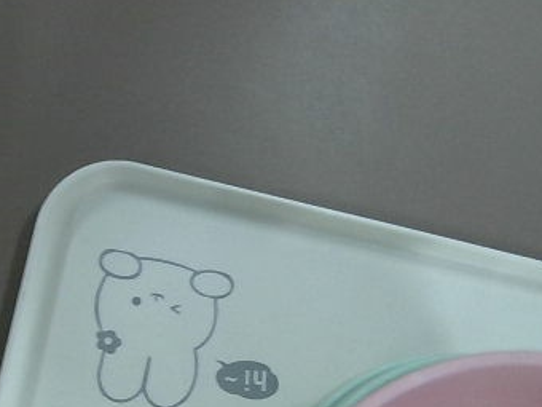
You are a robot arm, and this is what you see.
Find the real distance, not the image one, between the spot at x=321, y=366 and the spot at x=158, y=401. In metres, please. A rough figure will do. 0.07m
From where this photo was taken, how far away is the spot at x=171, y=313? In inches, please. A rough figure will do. 12in
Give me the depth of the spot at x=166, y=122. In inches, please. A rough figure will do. 13in
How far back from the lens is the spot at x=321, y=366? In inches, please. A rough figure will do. 13in
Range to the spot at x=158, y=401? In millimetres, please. 300mm
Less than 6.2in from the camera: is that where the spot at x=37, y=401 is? nope
